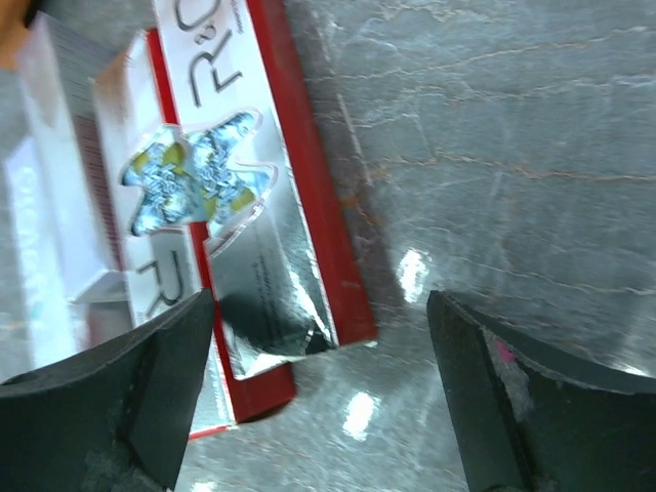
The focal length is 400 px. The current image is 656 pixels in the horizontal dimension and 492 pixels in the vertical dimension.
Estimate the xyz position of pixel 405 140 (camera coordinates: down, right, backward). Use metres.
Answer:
(-0.043, 0.032, -0.164)

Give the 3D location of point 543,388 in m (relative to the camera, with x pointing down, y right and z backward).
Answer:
(0.026, 0.040, -0.073)

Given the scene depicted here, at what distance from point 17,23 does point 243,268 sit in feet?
1.049

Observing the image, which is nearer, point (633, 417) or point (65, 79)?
point (633, 417)

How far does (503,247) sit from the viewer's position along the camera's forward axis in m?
0.143

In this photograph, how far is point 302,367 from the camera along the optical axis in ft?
0.590

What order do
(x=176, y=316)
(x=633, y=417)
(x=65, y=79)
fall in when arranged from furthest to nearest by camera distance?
(x=65, y=79) > (x=176, y=316) > (x=633, y=417)

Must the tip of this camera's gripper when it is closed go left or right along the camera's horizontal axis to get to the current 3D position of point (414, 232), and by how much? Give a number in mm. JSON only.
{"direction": "right", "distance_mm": 37}

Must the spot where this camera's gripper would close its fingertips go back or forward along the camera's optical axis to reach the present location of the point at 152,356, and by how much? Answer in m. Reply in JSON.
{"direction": "back", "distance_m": 0.052}

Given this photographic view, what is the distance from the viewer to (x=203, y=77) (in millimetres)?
167

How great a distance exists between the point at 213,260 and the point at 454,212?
95mm

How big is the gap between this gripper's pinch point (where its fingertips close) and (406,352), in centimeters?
4.0

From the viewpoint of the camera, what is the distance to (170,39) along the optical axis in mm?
179

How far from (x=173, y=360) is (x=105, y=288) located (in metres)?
0.111

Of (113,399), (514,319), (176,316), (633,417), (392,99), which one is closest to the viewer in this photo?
(633,417)

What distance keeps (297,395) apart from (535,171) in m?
0.133

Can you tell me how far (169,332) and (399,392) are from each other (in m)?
0.093

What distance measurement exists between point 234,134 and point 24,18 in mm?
287

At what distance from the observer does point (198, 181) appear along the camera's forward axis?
0.168 meters

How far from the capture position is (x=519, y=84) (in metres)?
0.144

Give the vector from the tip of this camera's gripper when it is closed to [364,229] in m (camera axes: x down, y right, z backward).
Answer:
(-0.028, 0.018, -0.021)

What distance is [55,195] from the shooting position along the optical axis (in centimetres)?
20.7

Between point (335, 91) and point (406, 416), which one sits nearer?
point (406, 416)

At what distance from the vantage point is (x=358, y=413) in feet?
0.542

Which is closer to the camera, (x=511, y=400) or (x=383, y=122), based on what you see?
(x=511, y=400)

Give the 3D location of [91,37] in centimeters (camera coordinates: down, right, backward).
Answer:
(-15.1, -16.9, -28.6)

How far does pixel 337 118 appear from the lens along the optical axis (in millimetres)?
180
